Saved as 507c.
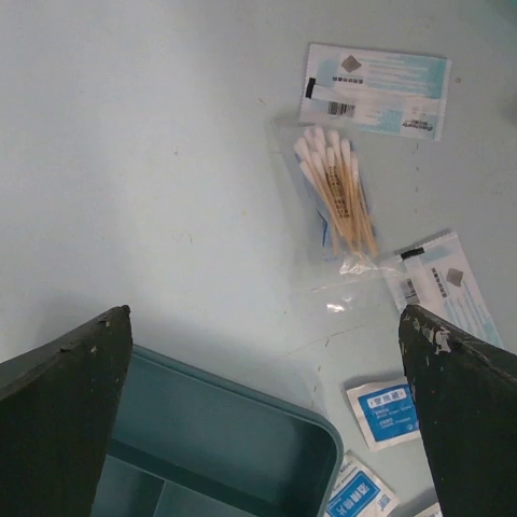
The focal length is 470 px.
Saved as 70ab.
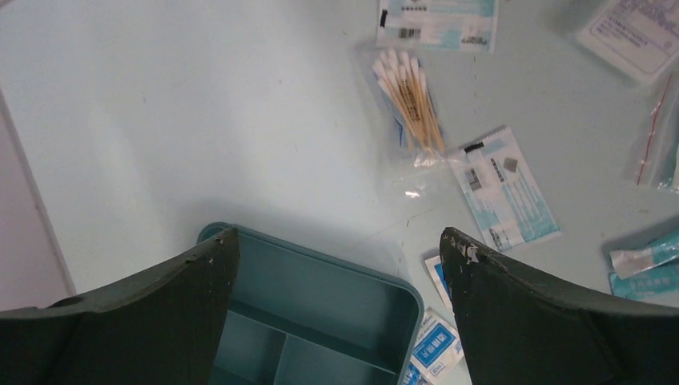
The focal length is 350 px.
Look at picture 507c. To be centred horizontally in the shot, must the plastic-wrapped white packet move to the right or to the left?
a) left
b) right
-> a
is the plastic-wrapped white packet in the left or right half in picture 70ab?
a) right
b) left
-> a
